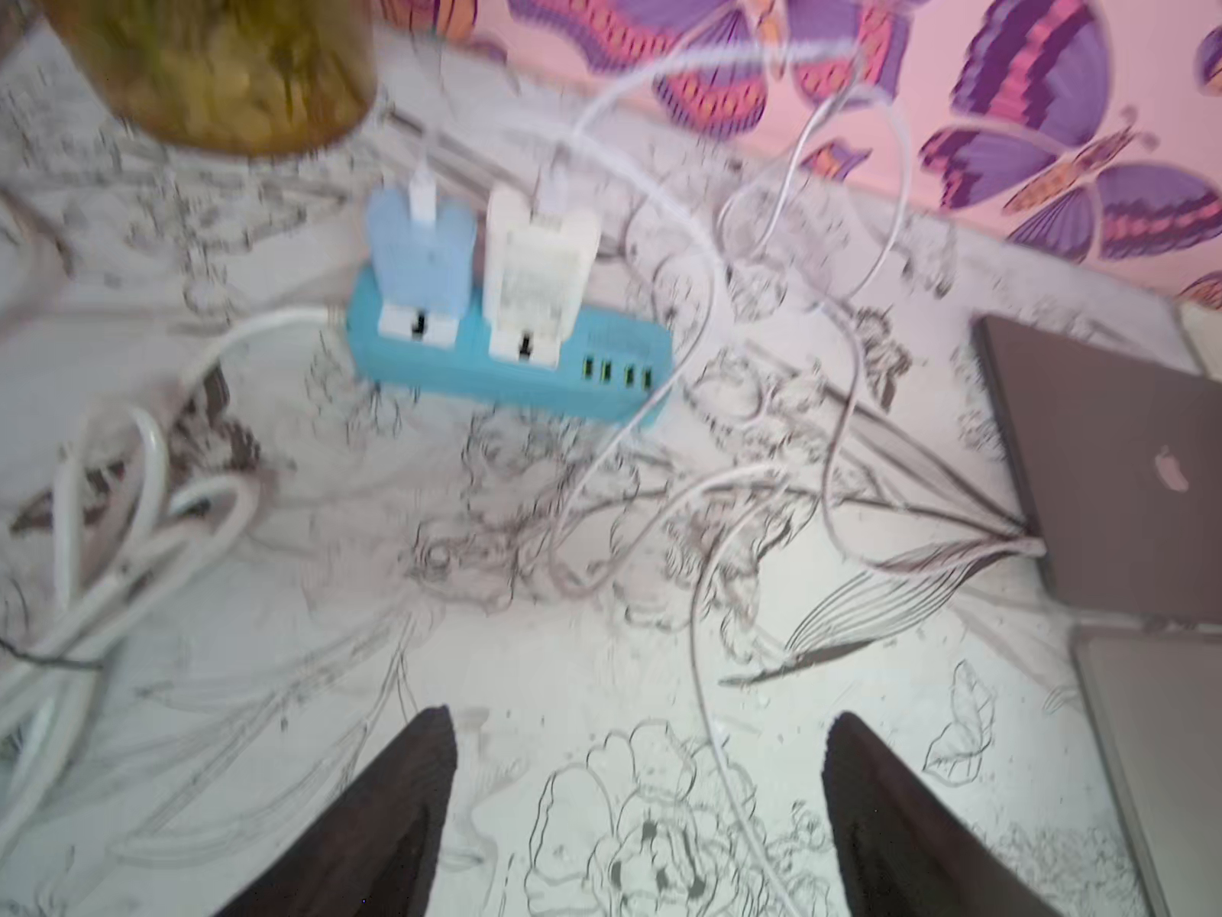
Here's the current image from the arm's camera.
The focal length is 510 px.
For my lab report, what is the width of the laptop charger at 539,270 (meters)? 0.04
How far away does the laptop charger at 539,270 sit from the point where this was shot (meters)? 0.22
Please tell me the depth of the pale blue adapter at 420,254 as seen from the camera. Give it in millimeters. 216
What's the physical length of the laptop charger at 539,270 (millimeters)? 68
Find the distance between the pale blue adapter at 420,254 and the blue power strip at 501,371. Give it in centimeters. 6
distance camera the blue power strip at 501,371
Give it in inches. 10
